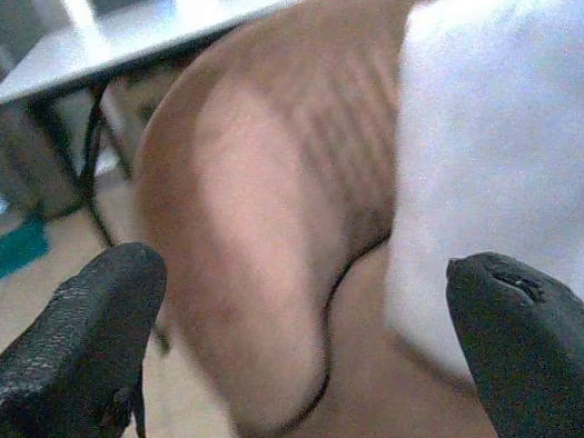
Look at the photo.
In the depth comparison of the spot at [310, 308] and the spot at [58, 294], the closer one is the spot at [58, 294].
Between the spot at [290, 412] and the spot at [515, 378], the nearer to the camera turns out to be the spot at [515, 378].
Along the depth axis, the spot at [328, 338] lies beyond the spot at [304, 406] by 103 millimetres.
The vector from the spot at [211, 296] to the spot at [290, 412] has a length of 161 millimetres.
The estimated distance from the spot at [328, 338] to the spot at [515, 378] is 516 millimetres.
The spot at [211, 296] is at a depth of 404 millimetres.
